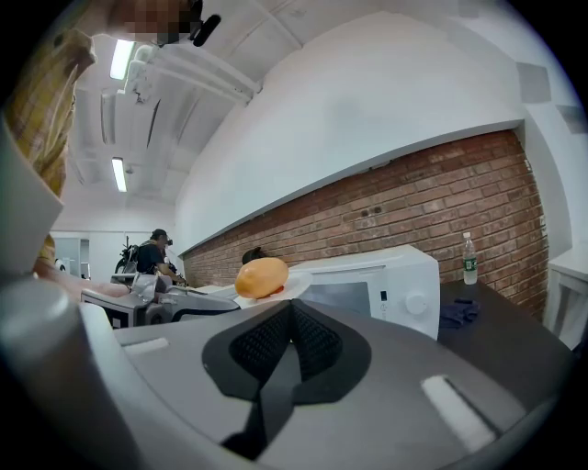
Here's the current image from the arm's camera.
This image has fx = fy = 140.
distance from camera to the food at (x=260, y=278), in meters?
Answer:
It's roughly 0.206 meters from the lens.
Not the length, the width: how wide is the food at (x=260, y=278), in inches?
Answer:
Somewhere near 3.3 inches.
